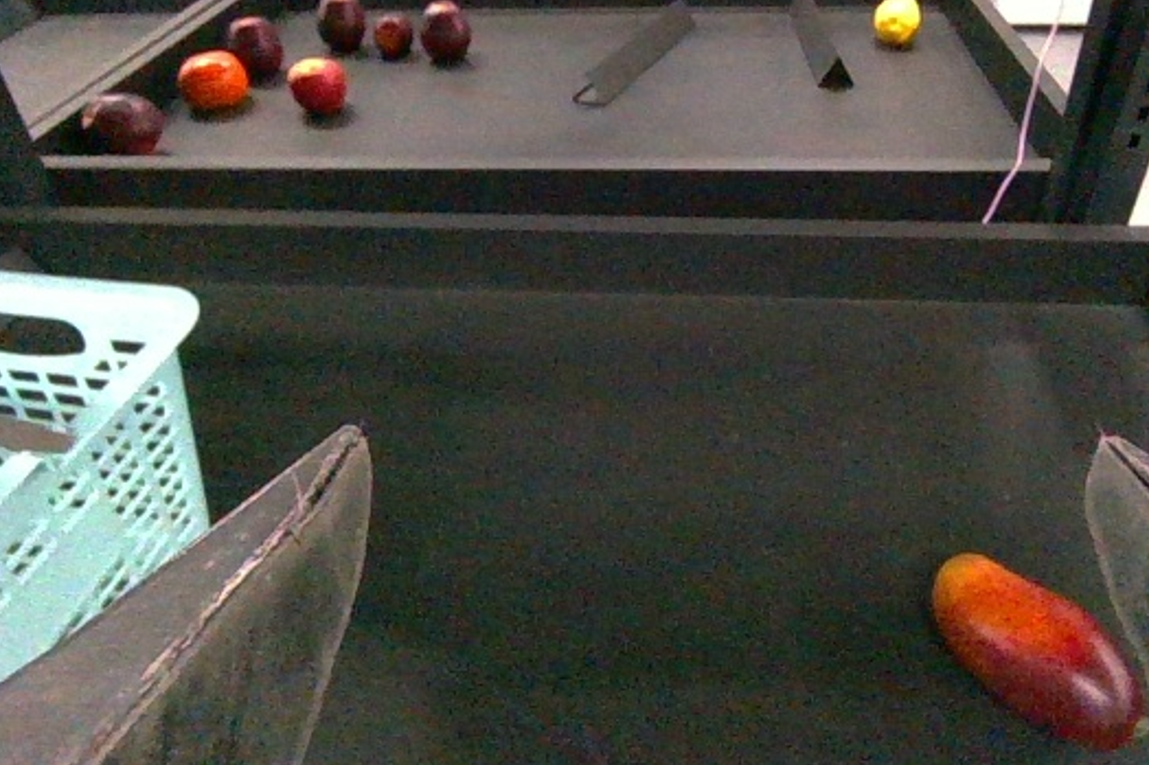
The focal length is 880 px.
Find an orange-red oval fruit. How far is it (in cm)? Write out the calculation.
Position in the image: (1033, 645)
Opposite edges: (1002, 703), (1070, 601)
Size in the image = sqrt((1070 - 1002)**2 + (703 - 601)**2) = 123 px
Actual size ~ 6.8 cm
Distance from the camera = focal length * actual size / size in the image = 880 * 6.8 / 123 = 48.7 cm
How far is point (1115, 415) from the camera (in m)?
0.680
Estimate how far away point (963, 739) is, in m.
0.464
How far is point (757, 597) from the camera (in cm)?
54.7
